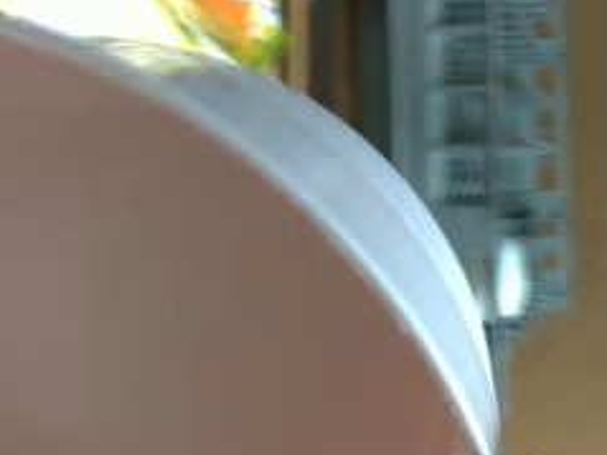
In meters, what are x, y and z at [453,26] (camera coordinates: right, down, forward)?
(0.098, -0.132, 0.535)

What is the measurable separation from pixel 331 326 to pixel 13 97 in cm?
5.3

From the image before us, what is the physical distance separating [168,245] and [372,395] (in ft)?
0.126

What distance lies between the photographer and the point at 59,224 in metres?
0.139

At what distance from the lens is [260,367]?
0.439 feet

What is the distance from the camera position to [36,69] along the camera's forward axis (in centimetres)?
11.9

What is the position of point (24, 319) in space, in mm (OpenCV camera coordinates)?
(-43, 15, 145)

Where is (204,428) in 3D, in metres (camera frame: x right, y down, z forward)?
(-0.015, 0.033, 0.141)

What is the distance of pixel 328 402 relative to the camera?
128mm

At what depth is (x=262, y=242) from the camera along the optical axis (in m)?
0.124

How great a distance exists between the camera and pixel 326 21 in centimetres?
51.7

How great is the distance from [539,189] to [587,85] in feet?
0.579

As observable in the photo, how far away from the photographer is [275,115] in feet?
0.333

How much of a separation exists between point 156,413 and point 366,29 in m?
0.450

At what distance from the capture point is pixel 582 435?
1026mm

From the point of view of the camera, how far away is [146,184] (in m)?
0.129
